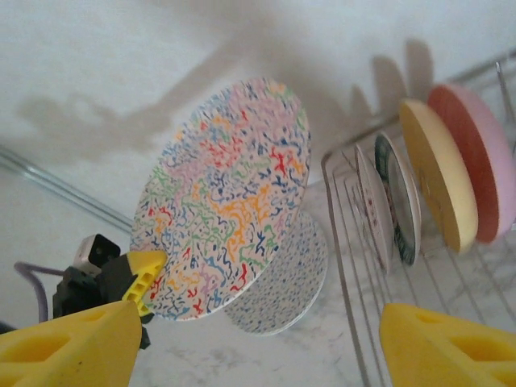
How far away from the fingertips is the pink plate near (479, 136)?
A. 0.30 metres
B. 0.16 metres
A.
Relative to the gripper, how far over to the left or right is the yellow plate near (438, 164)?
A. right 0.17 metres
B. left 0.17 metres
A.
Is the dish rack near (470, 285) left or right of the robot hand?
A. left
B. right
B.
